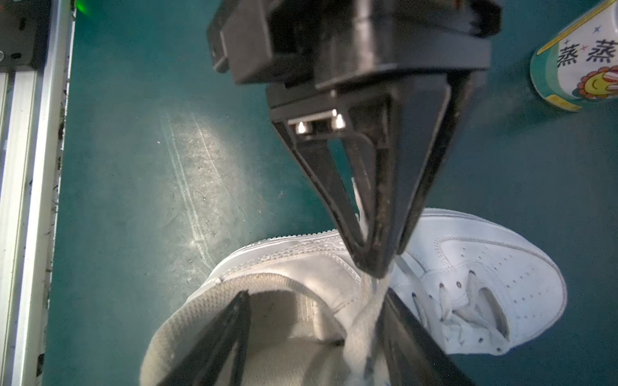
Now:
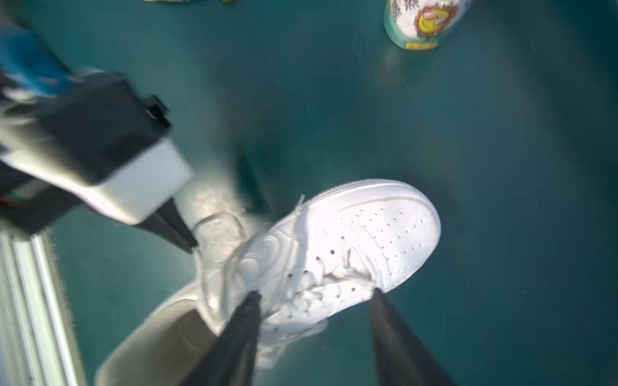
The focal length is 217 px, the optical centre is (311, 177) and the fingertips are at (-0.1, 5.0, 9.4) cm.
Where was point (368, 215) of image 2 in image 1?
[497, 257]
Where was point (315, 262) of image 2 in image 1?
[439, 290]
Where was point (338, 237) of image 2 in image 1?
[465, 269]
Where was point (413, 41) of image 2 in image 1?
[561, 95]
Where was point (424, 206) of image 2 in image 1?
[556, 271]
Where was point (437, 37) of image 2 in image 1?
[590, 102]
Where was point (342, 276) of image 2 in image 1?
[471, 319]
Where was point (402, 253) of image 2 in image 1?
[531, 316]
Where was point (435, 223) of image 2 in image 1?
[564, 296]
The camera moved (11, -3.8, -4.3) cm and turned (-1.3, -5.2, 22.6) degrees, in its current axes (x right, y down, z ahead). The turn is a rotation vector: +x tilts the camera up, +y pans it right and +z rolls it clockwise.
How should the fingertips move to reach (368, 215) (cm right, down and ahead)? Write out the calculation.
Match in image 1: (497, 257)
Lens distortion: small
Without the rotation = (497, 257) rotated by (1.3, 5.2, -22.6) degrees = (551, 171)
Disparity in x = 551 - 368 = 183 px
Pixels from centre = 551 - 311 = 240 px
Depth = (focal length * move right - pixels from centre * move ahead) / disparity = (217 * 11 - 240 * (-4.3)) / 183 = (2387 - (-1032)) / 183 = 3419 / 183 = 18.7 cm
Right of the camera ~ 4.9 cm
Down from the camera ~ 3.0 cm
Offset = (right, down, depth) - fingertips = (4.9, 3.0, 18.7) - (-0.1, 5.0, 9.4) = (5.0, -2.0, 9.3) cm
Between the fingers? no
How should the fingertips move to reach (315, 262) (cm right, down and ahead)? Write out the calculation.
Match in image 1: (439, 290)
Lens distortion: small
Without the rotation = (439, 290) rotated by (1.3, 5.2, -22.6) degrees = (501, 226)
Disparity in x = 501 - 315 = 186 px
Pixels from centre = 501 - 311 = 190 px
Depth = (focal length * move right - pixels from centre * move ahead) / disparity = (217 * 11 - 190 * (-4.3)) / 186 = (2387 - (-817)) / 186 = 3204 / 186 = 17.2 cm
Right of the camera ~ 0.3 cm
Down from the camera ~ 6.4 cm
Offset = (right, down, depth) - fingertips = (0.3, 6.4, 17.2) - (-0.1, 5.0, 9.4) = (0.4, 1.4, 7.8) cm
Between the fingers? no
